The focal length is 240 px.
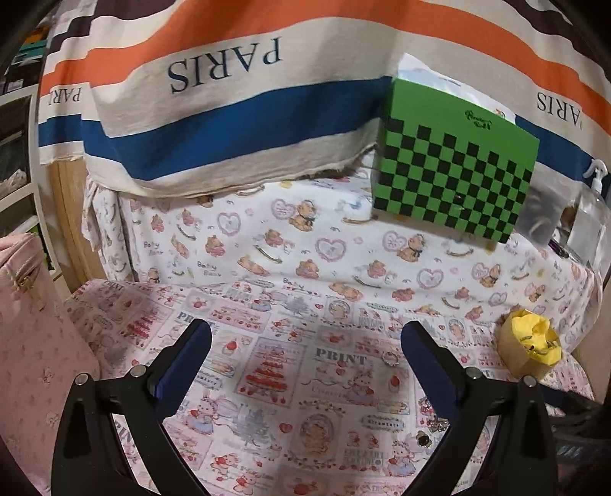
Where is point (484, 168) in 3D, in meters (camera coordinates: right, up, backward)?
(0.176, 0.084, -0.168)

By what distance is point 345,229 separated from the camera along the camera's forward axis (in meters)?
0.260

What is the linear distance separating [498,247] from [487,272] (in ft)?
0.124

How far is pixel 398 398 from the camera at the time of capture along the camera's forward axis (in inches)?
7.28

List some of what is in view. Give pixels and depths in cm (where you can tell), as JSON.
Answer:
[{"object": "spray bottle", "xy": [590, 225]}, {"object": "green checkered box", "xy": [455, 179], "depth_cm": 18.4}, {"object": "ring", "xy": [390, 359]}]

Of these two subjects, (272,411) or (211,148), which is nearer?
(272,411)

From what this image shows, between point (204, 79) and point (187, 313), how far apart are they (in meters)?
0.271

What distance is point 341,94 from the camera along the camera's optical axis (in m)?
0.206

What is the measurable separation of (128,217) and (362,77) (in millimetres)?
421

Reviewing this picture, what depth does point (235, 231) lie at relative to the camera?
287mm

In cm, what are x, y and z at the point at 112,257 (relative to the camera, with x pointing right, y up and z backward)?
(-38.7, -0.5, -35.6)

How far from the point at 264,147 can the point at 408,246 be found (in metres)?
0.196

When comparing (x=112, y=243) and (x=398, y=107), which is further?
(x=112, y=243)

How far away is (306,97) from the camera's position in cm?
19.7

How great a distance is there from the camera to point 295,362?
21.6 cm

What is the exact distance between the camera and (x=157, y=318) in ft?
0.821

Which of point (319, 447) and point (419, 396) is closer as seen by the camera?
point (319, 447)

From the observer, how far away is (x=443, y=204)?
0.201m
